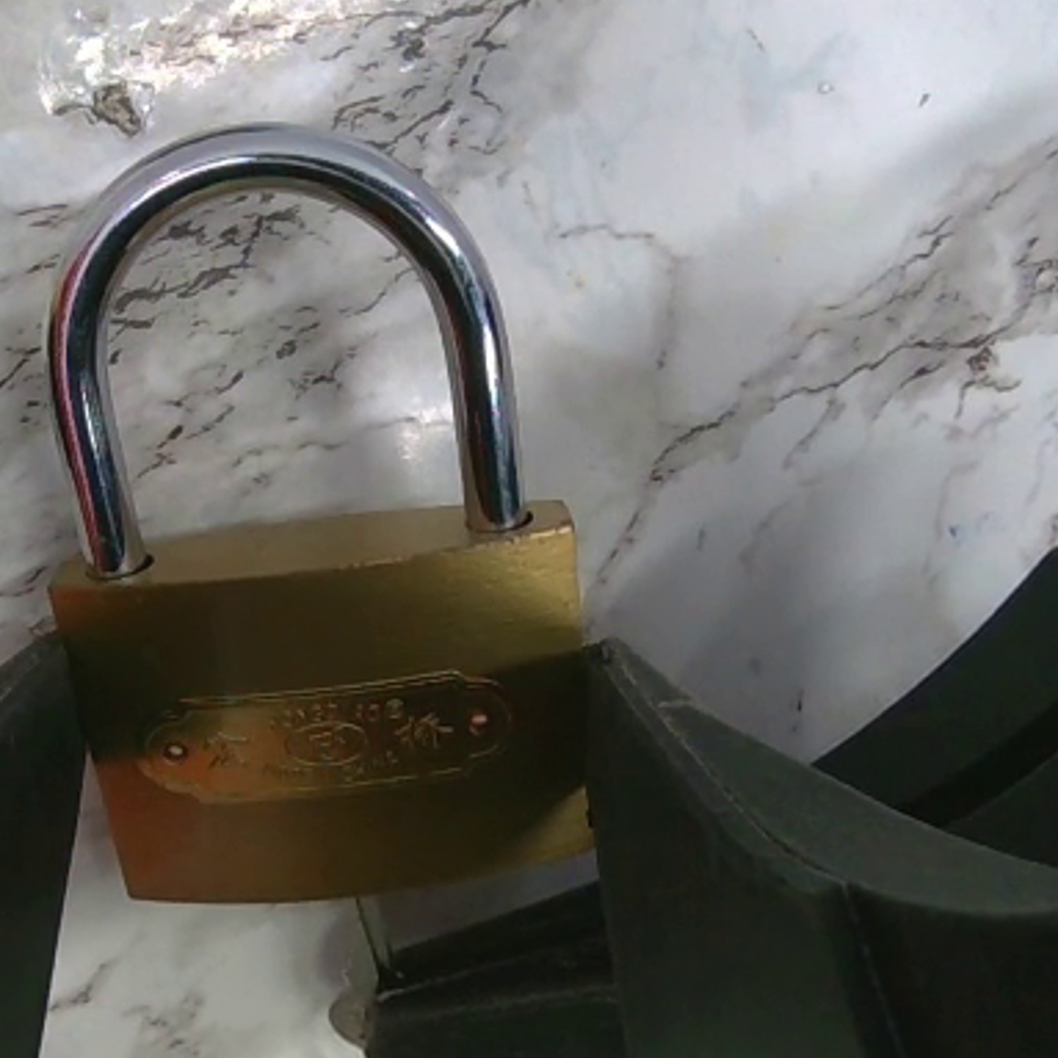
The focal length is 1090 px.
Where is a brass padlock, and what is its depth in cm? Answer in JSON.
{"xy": [335, 705], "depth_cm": 13.8}
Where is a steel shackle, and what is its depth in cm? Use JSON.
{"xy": [285, 158], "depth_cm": 11.3}
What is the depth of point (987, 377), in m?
0.201
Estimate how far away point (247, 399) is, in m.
0.153
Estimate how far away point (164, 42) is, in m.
0.138
